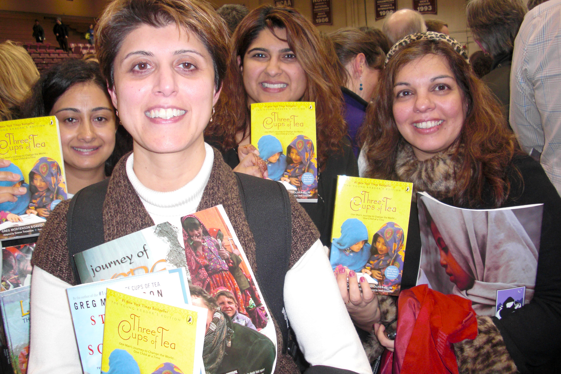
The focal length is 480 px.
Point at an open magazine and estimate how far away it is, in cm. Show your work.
Position in the image: (478, 250)
Endpoints: (421, 241), (537, 259)
Apparent span = sqrt((537 - 421)^2 + (259 - 241)^2) = 117 px
Real span: about 19.0 cm
Depth = focal length * real span / apparent span = 480 * 19.0 / 117 = 77.9 cm
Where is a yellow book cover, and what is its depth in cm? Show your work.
Position in the image: (372, 230)
Endpoints: (366, 178), (377, 293)
Apparent span = sqrt((377 - 366)^2 + (293 - 178)^2) = 116 px
Real span: about 19.7 cm
Depth = focal length * real span / apparent span = 480 * 19.7 / 116 = 81.5 cm
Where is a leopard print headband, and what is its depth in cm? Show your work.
Position in the image: (431, 38)
Endpoints: (391, 47), (461, 45)
Apparent span = sqrt((461 - 391)^2 + (47 - 45)^2) = 70 px
Real span: about 13.6 cm
Depth = focal length * real span / apparent span = 480 * 13.6 / 70 = 93.3 cm
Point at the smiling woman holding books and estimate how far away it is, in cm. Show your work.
Position in the image: (284, 77)
Endpoints: (253, 10), (329, 244)
Apparent span = sqrt((329 - 253)^2 + (244 - 10)^2) = 246 px
Real span: about 55.0 cm
Depth = focal length * real span / apparent span = 480 * 55.0 / 246 = 107.3 cm
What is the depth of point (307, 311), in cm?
66.3
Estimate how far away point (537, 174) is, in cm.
82.4
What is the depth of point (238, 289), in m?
0.618
